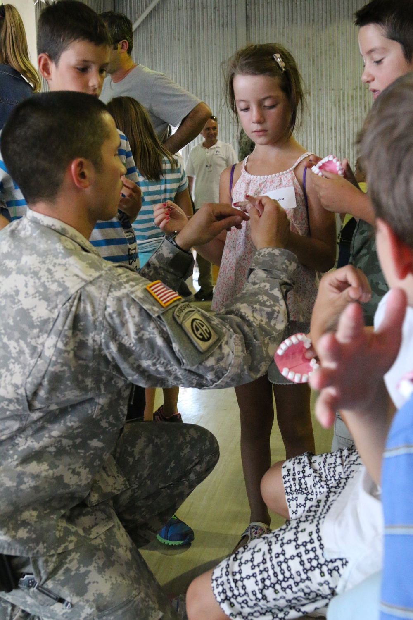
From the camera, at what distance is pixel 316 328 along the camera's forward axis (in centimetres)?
105

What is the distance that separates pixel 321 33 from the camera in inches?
335

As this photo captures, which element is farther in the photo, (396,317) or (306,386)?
(306,386)

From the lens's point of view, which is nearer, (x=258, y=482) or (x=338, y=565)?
(x=338, y=565)

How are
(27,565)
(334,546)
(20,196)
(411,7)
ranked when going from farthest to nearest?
(20,196), (411,7), (27,565), (334,546)

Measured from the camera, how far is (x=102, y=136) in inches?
52.6

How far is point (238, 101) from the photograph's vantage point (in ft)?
5.60

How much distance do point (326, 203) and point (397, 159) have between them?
90 centimetres

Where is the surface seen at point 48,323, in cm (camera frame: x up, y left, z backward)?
(-3, 32, -113)

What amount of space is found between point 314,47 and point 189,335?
8.63 metres

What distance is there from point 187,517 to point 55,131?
54.4 inches

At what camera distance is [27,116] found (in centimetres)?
127

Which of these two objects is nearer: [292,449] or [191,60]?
[292,449]

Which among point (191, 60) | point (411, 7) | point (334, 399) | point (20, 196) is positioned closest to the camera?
point (334, 399)

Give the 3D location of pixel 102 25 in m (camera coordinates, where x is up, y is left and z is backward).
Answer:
(0.93, 0.34, -1.83)

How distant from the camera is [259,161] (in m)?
1.82

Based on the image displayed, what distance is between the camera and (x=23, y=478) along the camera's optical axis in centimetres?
117

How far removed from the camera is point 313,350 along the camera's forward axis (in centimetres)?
121

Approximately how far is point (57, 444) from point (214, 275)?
5.81 meters

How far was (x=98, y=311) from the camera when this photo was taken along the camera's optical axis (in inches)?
44.7

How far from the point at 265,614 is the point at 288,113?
4.42 ft

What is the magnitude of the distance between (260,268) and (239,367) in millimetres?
287

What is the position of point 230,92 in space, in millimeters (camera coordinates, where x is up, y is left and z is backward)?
(689, -75, -1787)
